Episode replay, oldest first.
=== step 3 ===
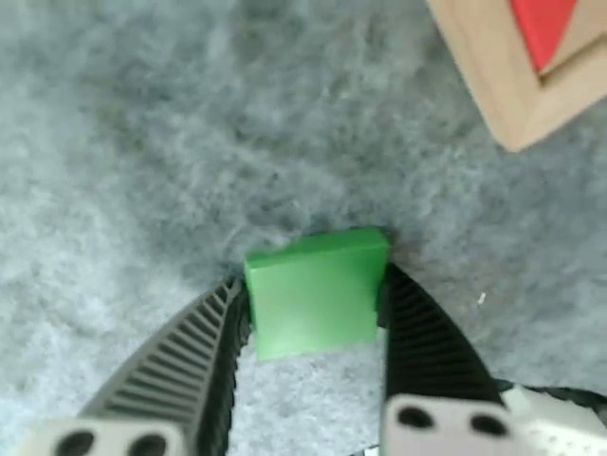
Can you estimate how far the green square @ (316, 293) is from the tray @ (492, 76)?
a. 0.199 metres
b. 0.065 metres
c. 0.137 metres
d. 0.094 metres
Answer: b. 0.065 metres
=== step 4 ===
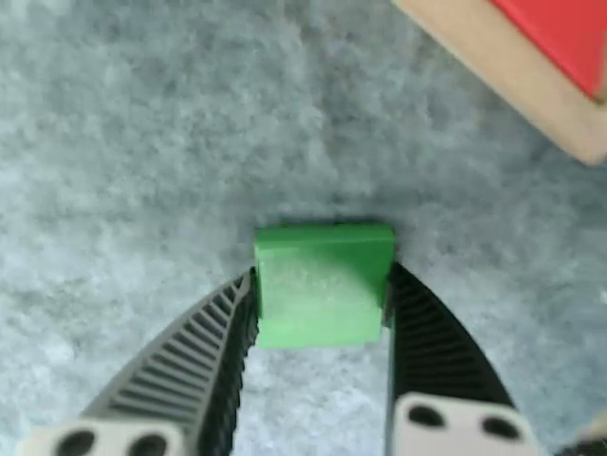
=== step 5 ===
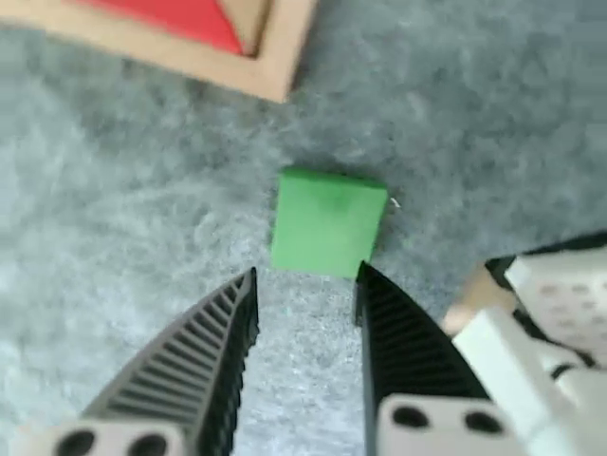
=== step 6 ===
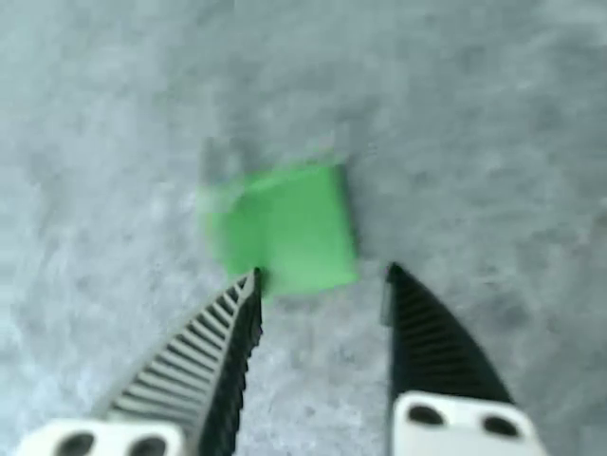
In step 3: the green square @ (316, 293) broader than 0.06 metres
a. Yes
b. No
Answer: b. No
